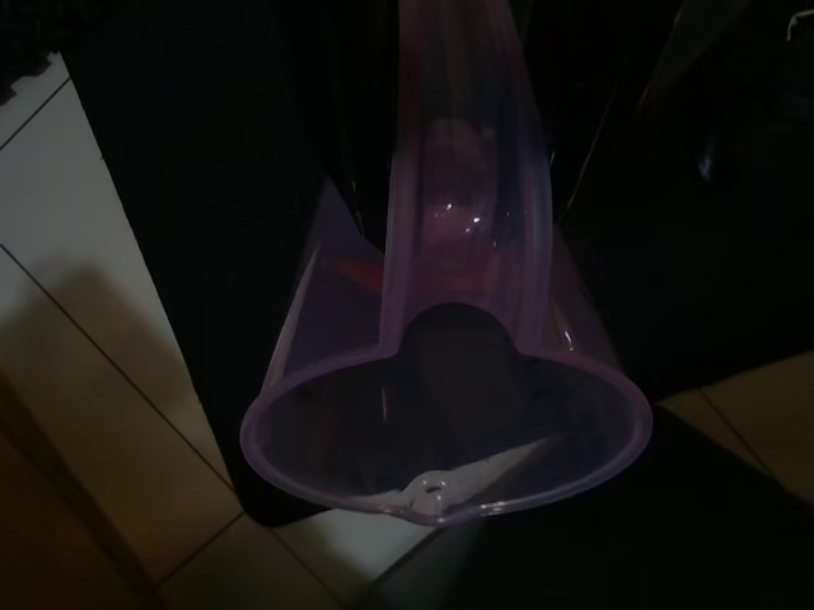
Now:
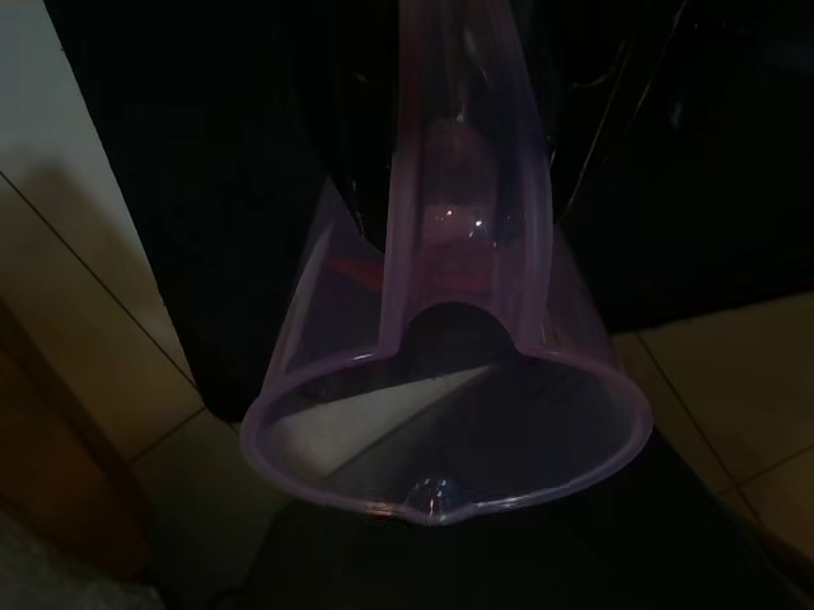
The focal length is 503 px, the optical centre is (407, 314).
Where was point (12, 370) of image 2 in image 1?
[43, 484]
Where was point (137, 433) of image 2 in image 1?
[168, 547]
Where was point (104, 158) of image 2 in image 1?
[139, 256]
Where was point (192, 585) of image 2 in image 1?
out of view
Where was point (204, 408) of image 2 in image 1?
[242, 513]
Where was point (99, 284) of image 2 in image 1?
[131, 384]
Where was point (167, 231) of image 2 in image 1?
[202, 324]
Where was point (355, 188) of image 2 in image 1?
on the gripper
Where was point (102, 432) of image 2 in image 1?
[130, 549]
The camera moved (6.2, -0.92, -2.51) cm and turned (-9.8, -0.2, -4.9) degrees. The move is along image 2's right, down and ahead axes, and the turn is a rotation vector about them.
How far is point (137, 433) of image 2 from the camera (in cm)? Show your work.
Match in image 1: (168, 547)
Lens distortion: small
Without the rotation = (168, 547) rotated by (9.8, 0.2, 4.9) degrees = (169, 430)
Disparity in x = 169 - 137 = 32 px
Pixels from centre = 169 - 407 = -238 px
Depth = (focal length * move right - pixels from centre * move ahead) / disparity = (503 * 6.2 - (-238) * (-2.51)) / 32 = (3118.6 - 597.38) / 32 = 2521.22 / 32 = 78.8 cm
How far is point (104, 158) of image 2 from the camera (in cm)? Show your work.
Match in image 1: (139, 256)
Lens distortion: small
Without the rotation = (139, 256) rotated by (9.8, 0.2, 4.9) degrees = (141, 143)
Disparity in x = 141 - 104 = 37 px
Pixels from centre = 141 - 407 = -266 px
Depth = (focal length * move right - pixels from centre * move ahead) / disparity = (503 * 6.2 - (-266) * (-2.51)) / 37 = (3118.6 - 667.66) / 37 = 2450.94 / 37 = 66.2 cm
